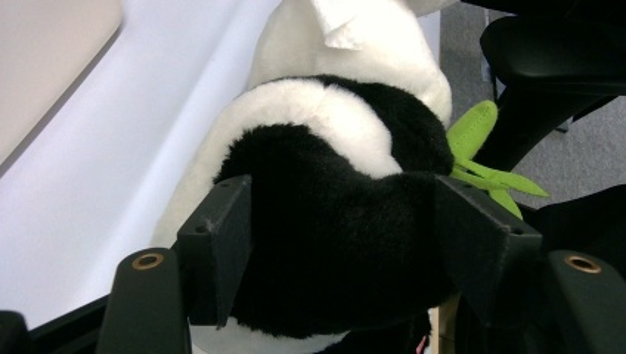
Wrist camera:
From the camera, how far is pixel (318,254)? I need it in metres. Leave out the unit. 0.091
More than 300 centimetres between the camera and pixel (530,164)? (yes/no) No.
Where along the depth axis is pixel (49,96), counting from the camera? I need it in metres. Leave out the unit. 0.233
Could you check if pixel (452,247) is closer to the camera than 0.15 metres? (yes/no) Yes.
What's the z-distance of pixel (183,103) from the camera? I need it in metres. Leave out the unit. 0.266
